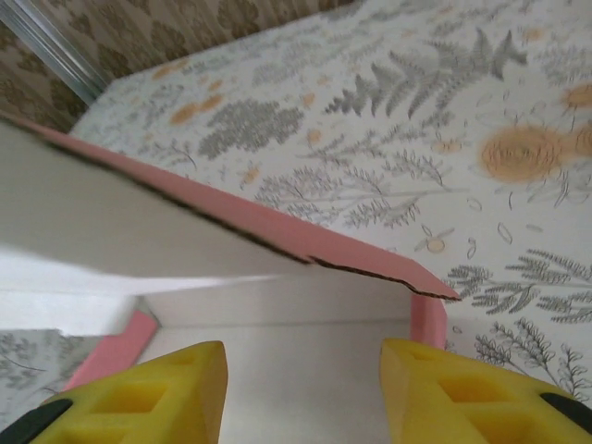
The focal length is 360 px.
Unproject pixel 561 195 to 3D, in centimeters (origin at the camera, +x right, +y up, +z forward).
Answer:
(13.8, 1.4, 18.8)

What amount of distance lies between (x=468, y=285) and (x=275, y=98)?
10.65 inches

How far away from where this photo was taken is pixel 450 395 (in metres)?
0.072

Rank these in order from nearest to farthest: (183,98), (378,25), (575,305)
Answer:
(575,305)
(378,25)
(183,98)

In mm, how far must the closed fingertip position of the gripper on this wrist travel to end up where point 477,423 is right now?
45

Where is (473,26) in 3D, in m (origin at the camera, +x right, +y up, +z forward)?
(0.149, 0.167, 0.305)

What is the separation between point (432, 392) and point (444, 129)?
8.70 inches

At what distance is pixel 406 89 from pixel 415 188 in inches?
4.20

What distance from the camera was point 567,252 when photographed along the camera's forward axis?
0.170 meters

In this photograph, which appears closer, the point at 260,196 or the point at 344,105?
the point at 260,196

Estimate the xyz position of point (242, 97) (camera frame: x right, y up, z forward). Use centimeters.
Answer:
(-6.2, 13.8, 40.2)

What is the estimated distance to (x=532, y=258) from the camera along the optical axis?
17.6 centimetres

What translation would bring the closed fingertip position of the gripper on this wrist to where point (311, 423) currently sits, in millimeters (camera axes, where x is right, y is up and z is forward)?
(5, -62, 80)

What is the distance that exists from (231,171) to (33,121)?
1.649 ft

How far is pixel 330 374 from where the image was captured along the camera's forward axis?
0.183 m

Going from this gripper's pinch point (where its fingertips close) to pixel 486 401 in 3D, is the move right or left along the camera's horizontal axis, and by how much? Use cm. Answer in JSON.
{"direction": "right", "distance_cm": 3.6}

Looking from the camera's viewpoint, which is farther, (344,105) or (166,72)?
(166,72)

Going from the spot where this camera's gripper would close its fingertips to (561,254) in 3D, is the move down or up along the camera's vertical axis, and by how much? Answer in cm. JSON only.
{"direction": "up", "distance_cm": 2.0}

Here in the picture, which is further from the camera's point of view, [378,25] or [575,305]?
[378,25]

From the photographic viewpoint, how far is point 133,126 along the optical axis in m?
0.485

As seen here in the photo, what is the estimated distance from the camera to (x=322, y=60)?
37.6cm

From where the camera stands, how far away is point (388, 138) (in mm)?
267

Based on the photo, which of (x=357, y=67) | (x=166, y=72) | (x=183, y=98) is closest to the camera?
(x=357, y=67)

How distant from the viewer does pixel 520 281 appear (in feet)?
0.563

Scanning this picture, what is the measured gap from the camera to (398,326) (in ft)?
0.601

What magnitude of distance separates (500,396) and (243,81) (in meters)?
0.422

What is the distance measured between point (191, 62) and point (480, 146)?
1.505 feet
